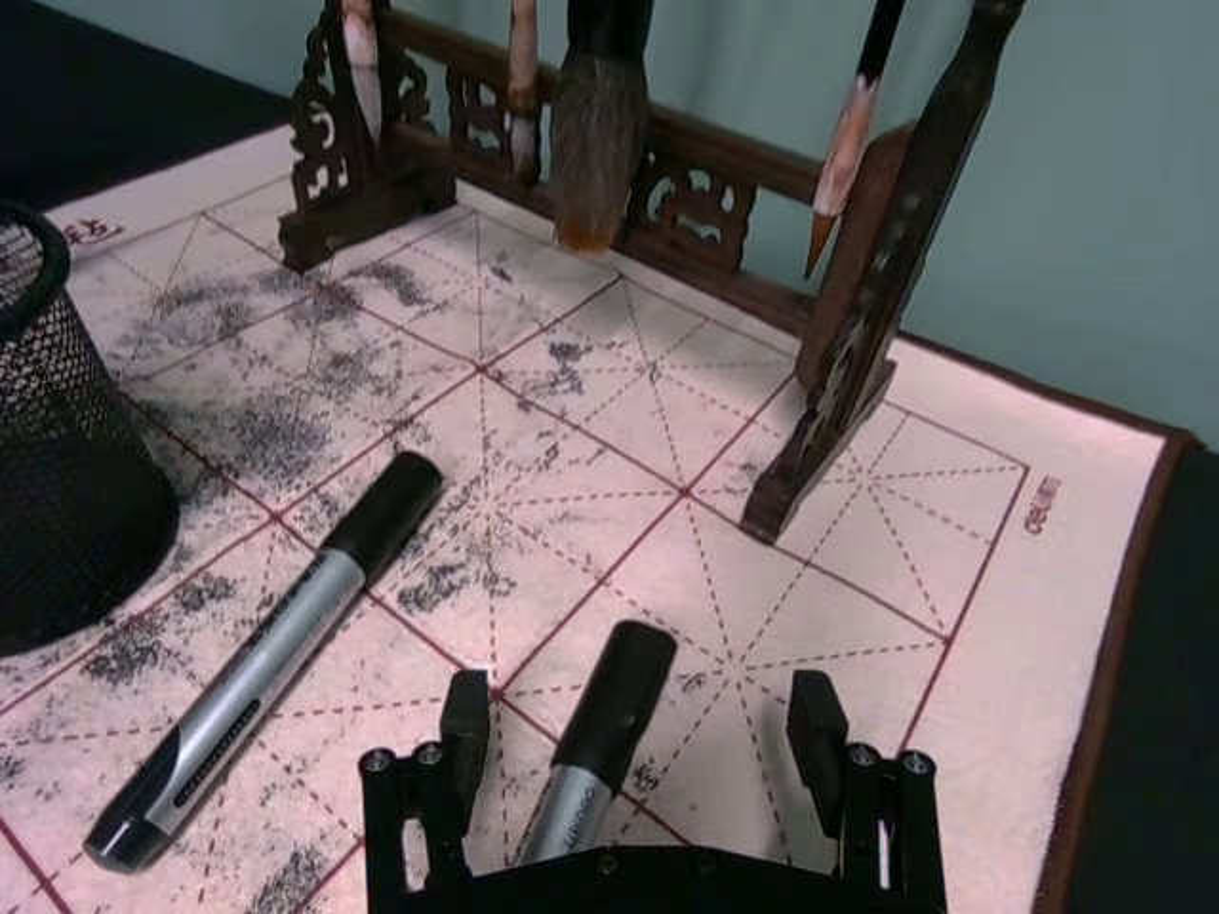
[request] Need the farther of the marker at column 155, row 804 and the pen holder at column 86, row 496 from the camera.
Options: the marker | the pen holder
[reply] the pen holder
[request] Looking at the marker at column 155, row 804, how wide is it?
[reply] 16 mm
[request] what's the real distance the pen holder at column 86, row 496 to the marker at column 155, row 804
Options: 23 mm | 44 mm | 85 mm
[reply] 85 mm
